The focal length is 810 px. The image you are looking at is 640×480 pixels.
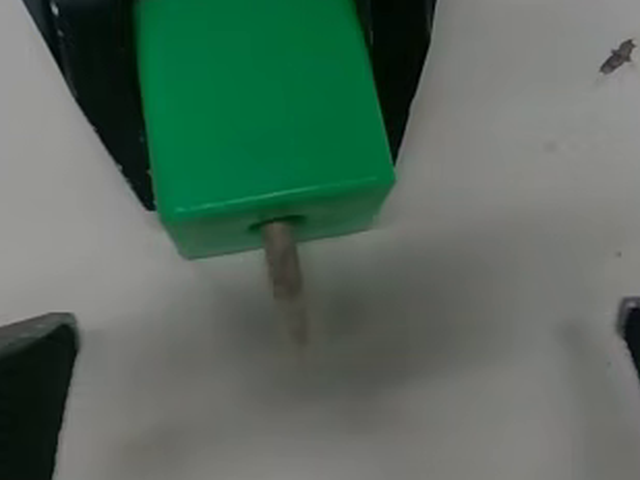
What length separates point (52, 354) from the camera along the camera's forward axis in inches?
3.44

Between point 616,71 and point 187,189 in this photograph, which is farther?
point 616,71

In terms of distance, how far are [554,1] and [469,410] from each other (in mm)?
63

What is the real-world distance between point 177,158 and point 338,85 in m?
0.021

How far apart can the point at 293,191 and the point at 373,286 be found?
2.8 centimetres

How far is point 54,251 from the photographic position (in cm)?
11.3

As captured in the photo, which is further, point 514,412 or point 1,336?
point 514,412

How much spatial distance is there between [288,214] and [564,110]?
0.164ft

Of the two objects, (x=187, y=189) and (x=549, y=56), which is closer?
(x=187, y=189)

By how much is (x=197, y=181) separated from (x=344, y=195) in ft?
0.057

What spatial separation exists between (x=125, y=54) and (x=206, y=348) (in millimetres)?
41

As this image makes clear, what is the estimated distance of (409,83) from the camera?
0.354 feet

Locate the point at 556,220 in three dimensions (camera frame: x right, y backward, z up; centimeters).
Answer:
(3.4, -12.1, 0.3)

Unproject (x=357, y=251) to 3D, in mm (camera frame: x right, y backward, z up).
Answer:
(5, -118, -2)

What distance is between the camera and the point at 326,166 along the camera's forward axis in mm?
95

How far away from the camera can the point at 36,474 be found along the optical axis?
0.083 metres

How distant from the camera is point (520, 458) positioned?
0.111 meters

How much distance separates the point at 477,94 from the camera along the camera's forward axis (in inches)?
4.84

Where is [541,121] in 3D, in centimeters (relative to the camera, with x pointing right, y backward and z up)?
(3.3, -12.3, 1.8)

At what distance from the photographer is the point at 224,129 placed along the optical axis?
0.096 meters

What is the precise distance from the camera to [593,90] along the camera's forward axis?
4.94 inches
